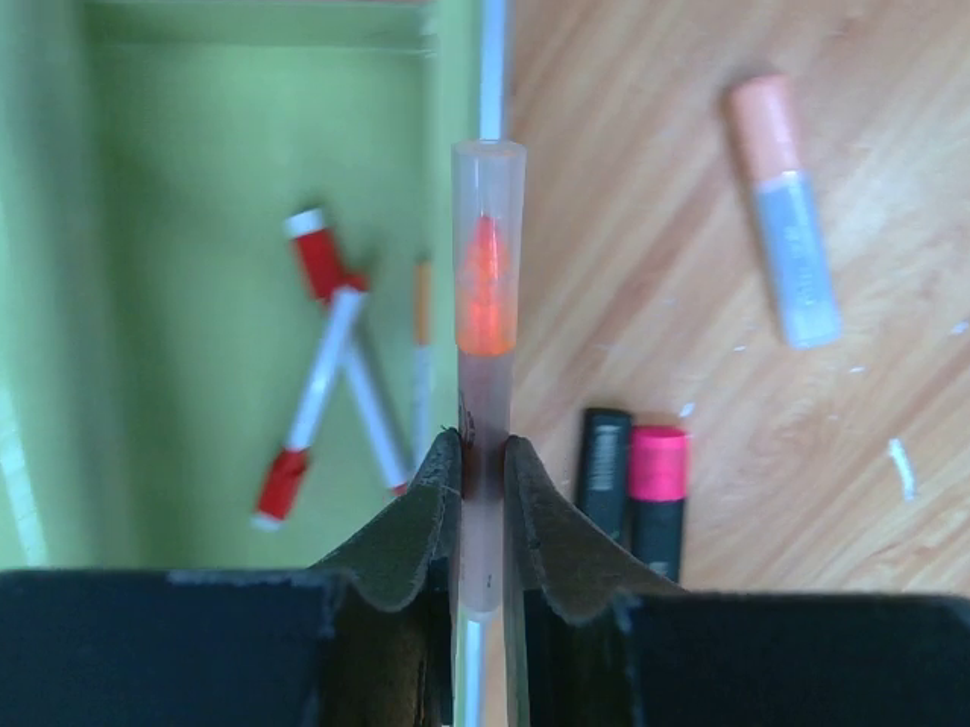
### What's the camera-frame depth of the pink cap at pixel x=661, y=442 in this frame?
roughly 309 mm

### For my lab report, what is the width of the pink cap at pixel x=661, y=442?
roughly 26 mm

